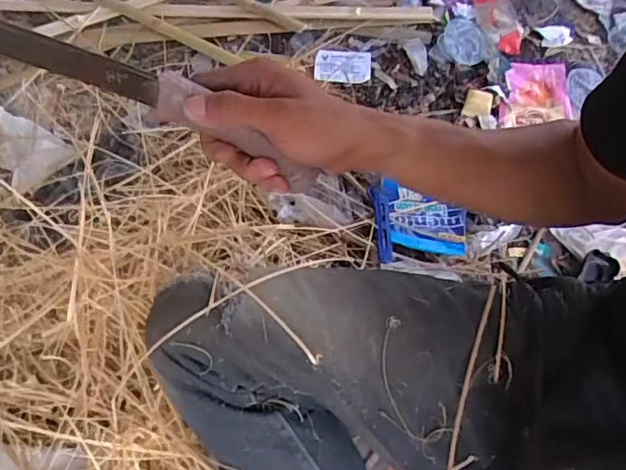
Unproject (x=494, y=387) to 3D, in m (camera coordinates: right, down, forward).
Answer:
(0.165, 0.138, 0.488)

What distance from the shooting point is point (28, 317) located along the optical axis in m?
0.667

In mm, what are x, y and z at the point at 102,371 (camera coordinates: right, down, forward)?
(-250, 161, 628)

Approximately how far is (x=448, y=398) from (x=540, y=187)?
21.0 cm

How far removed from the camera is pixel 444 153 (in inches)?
15.94

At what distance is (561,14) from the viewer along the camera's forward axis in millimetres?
1037

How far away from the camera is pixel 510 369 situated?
489 millimetres

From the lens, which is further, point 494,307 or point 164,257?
point 164,257

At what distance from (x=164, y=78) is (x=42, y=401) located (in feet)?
1.573

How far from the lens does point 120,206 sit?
2.381 feet

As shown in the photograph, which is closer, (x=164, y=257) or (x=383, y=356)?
(x=383, y=356)

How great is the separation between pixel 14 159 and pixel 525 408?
0.851 meters

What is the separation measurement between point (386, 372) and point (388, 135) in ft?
0.765

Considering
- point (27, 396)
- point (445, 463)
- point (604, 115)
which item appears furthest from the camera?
point (27, 396)

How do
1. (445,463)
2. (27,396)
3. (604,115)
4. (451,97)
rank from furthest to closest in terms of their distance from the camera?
(451,97), (27,396), (445,463), (604,115)

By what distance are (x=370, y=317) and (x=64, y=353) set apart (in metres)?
0.415

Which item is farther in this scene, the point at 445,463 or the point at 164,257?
the point at 164,257

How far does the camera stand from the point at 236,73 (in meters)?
0.358

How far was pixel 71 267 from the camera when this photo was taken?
2.191ft

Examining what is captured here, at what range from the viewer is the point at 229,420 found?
525mm

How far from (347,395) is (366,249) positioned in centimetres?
31.3

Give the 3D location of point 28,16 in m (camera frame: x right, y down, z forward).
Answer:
(-0.572, -0.439, 1.024)

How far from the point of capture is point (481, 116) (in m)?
0.924
